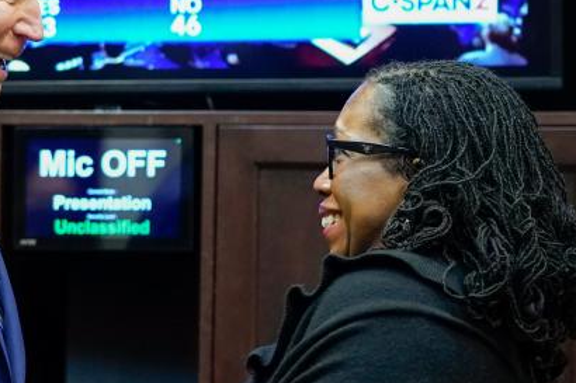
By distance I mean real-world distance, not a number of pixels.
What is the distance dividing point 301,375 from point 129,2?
7.03 ft

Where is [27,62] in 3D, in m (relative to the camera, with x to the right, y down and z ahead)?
(-0.59, -0.29, 4.07)

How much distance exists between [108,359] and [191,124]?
662 millimetres

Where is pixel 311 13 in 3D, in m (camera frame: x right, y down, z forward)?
(0.05, -0.39, 4.01)

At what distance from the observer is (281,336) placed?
2157mm

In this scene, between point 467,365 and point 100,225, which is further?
point 100,225

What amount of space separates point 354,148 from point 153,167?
5.44 feet

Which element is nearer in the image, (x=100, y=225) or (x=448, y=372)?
(x=448, y=372)

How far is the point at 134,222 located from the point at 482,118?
5.87 ft

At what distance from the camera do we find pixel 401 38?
158 inches

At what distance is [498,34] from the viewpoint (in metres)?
3.96

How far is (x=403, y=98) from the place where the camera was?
2189 mm

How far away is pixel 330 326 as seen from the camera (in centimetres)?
202

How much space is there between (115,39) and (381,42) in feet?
1.94

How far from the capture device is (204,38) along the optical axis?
403 centimetres

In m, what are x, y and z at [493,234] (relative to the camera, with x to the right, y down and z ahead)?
(0.23, 0.05, 2.05)

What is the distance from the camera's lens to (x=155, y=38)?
13.3 ft

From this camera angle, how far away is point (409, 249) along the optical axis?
2.08 meters

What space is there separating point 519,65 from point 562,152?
313mm

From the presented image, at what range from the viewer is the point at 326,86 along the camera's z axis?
400 cm

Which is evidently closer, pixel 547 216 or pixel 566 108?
pixel 547 216
